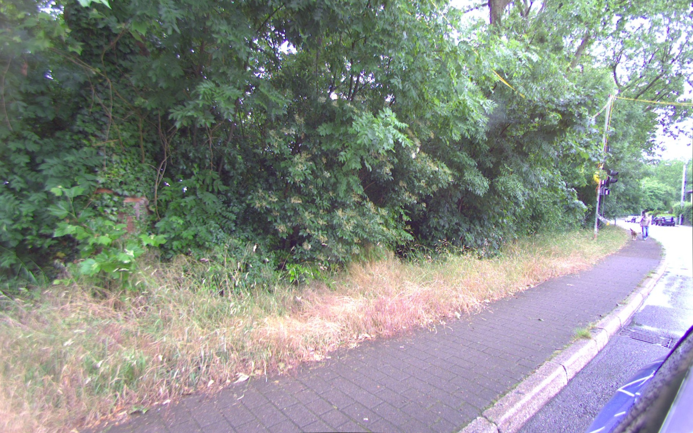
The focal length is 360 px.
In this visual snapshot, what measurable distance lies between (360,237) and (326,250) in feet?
2.07

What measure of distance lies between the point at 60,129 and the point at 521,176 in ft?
23.8

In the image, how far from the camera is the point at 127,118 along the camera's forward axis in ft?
13.1

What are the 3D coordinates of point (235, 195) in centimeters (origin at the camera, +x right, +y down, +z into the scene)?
(-155, -25, 524)

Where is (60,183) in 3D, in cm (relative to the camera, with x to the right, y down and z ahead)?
(-269, -27, 343)

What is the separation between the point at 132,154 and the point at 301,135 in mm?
1914

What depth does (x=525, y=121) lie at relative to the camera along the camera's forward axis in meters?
7.15

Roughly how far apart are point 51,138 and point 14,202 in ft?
2.42

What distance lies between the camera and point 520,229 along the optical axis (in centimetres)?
1101

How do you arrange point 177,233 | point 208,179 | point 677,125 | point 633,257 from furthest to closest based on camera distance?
point 677,125 > point 633,257 > point 208,179 > point 177,233

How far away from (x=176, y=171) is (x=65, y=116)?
119 cm

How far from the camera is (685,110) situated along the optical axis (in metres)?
20.1

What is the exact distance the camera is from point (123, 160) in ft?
13.0

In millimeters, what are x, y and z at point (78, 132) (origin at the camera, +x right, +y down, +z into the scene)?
(-2788, -817, 3796)

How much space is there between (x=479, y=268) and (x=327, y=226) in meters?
2.85

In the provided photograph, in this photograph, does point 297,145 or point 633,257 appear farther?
point 633,257

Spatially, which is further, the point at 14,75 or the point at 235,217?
the point at 235,217

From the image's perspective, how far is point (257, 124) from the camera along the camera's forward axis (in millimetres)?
5356

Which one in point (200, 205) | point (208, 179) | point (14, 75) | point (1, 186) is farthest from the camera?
point (208, 179)

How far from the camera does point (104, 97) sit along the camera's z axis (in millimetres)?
3872

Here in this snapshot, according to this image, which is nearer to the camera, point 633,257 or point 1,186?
point 1,186

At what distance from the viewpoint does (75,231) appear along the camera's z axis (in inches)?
129

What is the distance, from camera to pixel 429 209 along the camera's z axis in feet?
27.9
